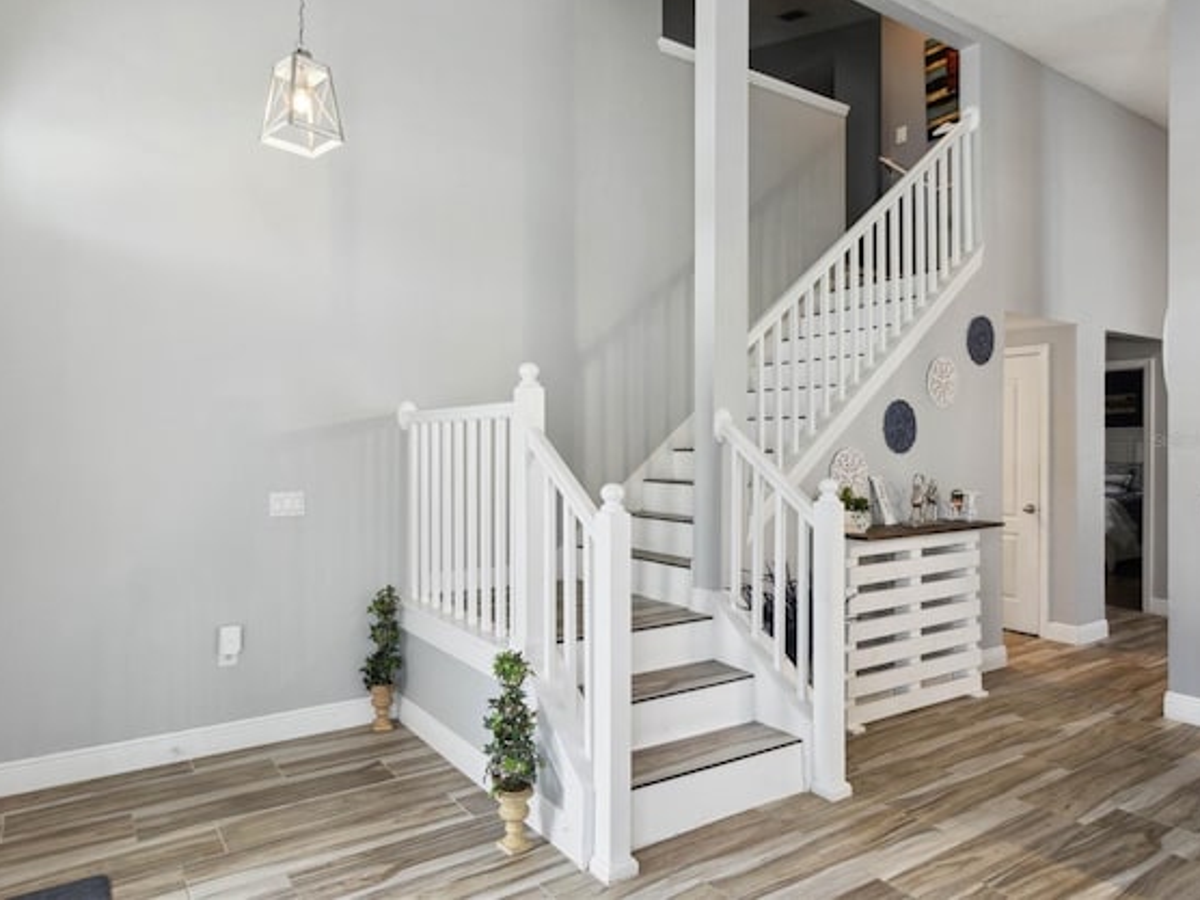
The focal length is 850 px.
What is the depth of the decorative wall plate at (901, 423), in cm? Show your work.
Edges: (899, 399), (899, 454)
True size ≈ 30.9 cm
Apparent size = 454 - 399 = 55 px
Depth = focal length × true size / apparent size = 850 × 30.9 / 55 = 477.5 cm
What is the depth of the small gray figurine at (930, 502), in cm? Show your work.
Edges: (930, 478), (931, 521)
True size ≈ 24.6 cm
Apparent size = √((931 - 930)² + (521 - 478)²) = 43 px
Depth = focal length × true size / apparent size = 850 × 24.6 / 43 = 486.3 cm
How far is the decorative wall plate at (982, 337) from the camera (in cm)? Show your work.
Edges: (980, 315), (980, 366)
True size ≈ 30.6 cm
Apparent size = 366 - 315 = 51 px
Depth = focal length × true size / apparent size = 850 × 30.6 / 51 = 510.0 cm
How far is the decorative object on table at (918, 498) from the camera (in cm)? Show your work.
Edges: (918, 472), (916, 525)
True size ≈ 29.2 cm
Apparent size = √((918 - 916)² + (525 - 472)²) = 53 px
Depth = focal length × true size / apparent size = 850 × 29.2 / 53 = 468.3 cm
